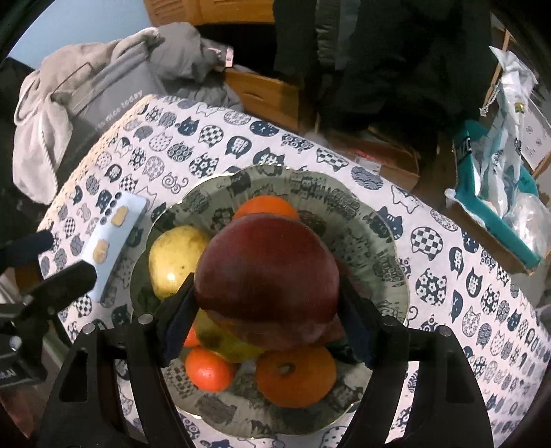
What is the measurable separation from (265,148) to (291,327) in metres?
0.219

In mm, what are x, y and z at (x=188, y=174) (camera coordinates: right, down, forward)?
(-105, -65, 268)

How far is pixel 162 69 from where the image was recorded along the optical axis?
45.4 centimetres

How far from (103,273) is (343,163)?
0.335 meters

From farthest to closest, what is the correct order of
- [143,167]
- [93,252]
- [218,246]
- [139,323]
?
[143,167], [93,252], [218,246], [139,323]

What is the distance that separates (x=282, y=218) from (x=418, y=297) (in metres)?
0.170

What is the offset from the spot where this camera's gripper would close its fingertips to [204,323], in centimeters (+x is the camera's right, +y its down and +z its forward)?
(-4.4, 3.3, 0.3)

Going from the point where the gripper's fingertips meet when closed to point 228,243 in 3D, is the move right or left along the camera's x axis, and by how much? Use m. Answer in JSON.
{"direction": "left", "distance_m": 0.018}

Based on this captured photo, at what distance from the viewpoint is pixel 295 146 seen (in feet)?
0.814

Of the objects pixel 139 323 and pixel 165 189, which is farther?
pixel 165 189

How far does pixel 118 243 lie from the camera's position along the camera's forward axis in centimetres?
23.2

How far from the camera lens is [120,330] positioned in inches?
2.66

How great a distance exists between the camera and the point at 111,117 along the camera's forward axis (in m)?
0.320

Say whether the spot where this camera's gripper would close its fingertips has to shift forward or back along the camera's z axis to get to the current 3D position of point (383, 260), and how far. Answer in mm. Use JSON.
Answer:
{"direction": "forward", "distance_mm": 57}

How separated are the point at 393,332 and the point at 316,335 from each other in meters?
0.039

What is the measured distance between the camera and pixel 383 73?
27.0 cm

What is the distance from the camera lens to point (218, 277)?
0.087m

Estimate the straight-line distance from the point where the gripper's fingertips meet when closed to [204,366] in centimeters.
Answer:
9.3

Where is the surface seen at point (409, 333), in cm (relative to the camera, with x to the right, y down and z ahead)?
(5.6, 4.3, 6.0)

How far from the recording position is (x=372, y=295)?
0.582 feet

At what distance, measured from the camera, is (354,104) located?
35.0 centimetres

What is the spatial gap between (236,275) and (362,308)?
0.057 m

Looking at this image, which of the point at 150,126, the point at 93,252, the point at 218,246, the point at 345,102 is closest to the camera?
the point at 218,246

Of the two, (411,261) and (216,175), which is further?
(216,175)

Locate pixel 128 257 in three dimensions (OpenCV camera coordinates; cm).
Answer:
(-18.1, 4.6, 23.4)

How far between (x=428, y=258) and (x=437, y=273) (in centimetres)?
2.0

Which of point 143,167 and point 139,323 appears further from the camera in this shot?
point 143,167
